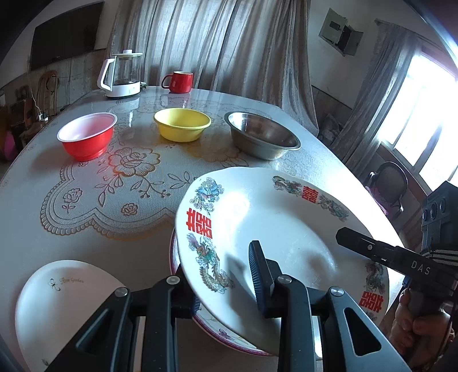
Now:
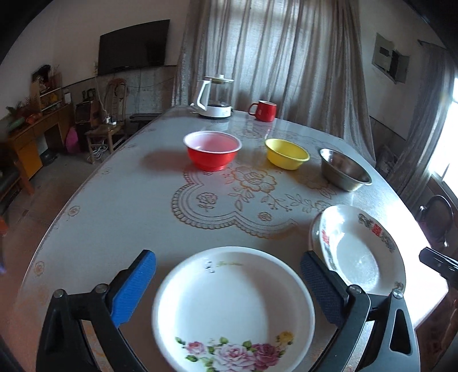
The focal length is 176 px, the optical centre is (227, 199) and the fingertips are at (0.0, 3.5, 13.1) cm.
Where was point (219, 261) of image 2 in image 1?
[61, 278]
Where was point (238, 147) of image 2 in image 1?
[111, 125]
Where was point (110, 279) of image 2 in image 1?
out of view
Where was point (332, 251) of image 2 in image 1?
[216, 243]
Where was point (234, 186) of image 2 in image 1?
[105, 174]
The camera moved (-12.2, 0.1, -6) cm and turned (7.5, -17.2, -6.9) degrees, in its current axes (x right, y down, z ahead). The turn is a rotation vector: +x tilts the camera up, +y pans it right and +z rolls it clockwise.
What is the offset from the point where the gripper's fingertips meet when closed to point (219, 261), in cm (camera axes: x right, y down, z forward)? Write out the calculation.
Same point in image 1: (61, 278)
Lens distortion: too large to triangulate
Estimated depth ≈ 18.8 cm
Right of the camera ≈ -0.8 cm
Down from the camera ≈ 6.9 cm
From the fingertips = (right, down, depth) - fingertips = (-0.8, 6.9, 18.8) - (0.0, 3.5, 13.1) = (-0.8, 3.4, 5.7) cm
Between the fingers? no
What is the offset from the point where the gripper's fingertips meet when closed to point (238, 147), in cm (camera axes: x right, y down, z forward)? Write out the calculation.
Same point in image 1: (111, 125)
Lens distortion: too large to triangulate
Estimated depth ≈ 33.7 cm
Right of the camera ≈ 2.2 cm
Down from the camera ≈ -10.3 cm
From the fingertips = (right, down, depth) - fingertips = (2.2, -10.3, 33.7) - (0.0, 3.5, 13.1) = (2.2, -13.8, 20.6) cm
Between the fingers? no
